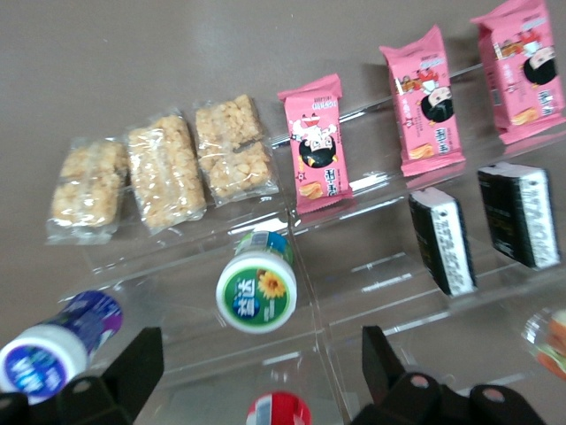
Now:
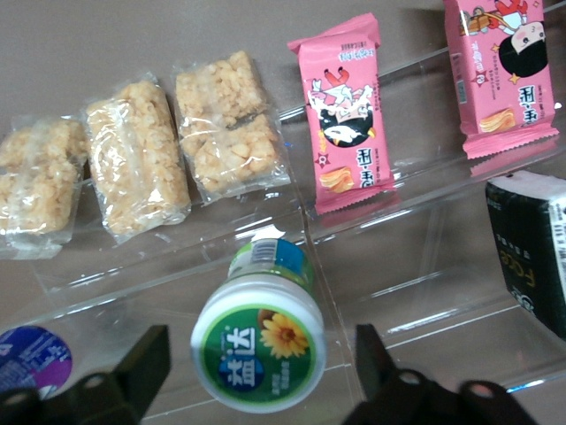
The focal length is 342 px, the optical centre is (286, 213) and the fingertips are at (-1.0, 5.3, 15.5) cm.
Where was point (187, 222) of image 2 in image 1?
[202, 219]
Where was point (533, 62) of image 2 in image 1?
[444, 112]
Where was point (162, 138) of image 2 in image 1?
[186, 158]
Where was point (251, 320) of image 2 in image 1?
[253, 275]
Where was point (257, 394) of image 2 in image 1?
[255, 320]
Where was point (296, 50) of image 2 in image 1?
[283, 100]
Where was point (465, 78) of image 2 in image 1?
[400, 121]
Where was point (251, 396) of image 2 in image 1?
[252, 321]
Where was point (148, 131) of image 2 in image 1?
[176, 153]
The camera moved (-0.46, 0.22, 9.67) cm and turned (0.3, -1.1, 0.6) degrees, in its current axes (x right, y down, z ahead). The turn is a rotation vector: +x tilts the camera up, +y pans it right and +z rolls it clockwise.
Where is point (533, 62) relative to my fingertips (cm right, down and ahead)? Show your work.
Same point in image 1: (444, 112)
Lens distortion: small
Corrected for the turn = (444, 112) rotated by (-0.3, 1.1, -0.6) degrees = (451, 111)
Shift in x = 451 − 533 = -82 px
Pixels from centre = 451 − 286 = 165 px
Depth = (focal length × move right − pixels from centre × move ahead) ÷ shift = (342 × (-0.46) − 165 × 9.67) ÷ (-82) = (-157.32 − 1595.55) ÷ (-82) = -1752.87 ÷ (-82) = 21.4 cm
Right of the camera ≈ 15.6 cm
Down from the camera ≈ -9.6 cm
From the fingertips = (right, down, depth) − fingertips = (15.6, -9.6, 21.4) − (-1.0, 5.3, 15.5) = (16.6, -14.9, 5.9) cm
Would closing now pinch that exact spot? no
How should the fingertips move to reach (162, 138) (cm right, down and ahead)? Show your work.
Same point in image 1: (186, 158)
Lens distortion: small
Corrected for the turn = (186, 158) rotated by (-0.3, 1.1, -0.6) degrees = (193, 161)
Shift in x = 193 − 162 = 31 px
Pixels from centre = 193 − 286 = -93 px
Depth = (focal length × move right − pixels from centre × move ahead) ÷ shift = (342 × (-0.46) − (-93) × 9.67) ÷ 31 = (-157.32 − (-899.31)) ÷ 31 = 741.99 ÷ 31 = 23.9 cm
Right of the camera = (x − centre x) × depth ÷ focal length = (162 − 286) × 23.9 ÷ 342 = -8.7 cm
Down from the camera = (y − centre y) × depth ÷ focal length = (138 − 213) × 23.9 ÷ 342 = -5.2 cm
From the fingertips = (right, down, depth) − fingertips = (-8.7, -5.2, 23.9) − (-1.0, 5.3, 15.5) = (-7.7, -10.5, 8.4) cm
Would closing now pinch that exact spot? no
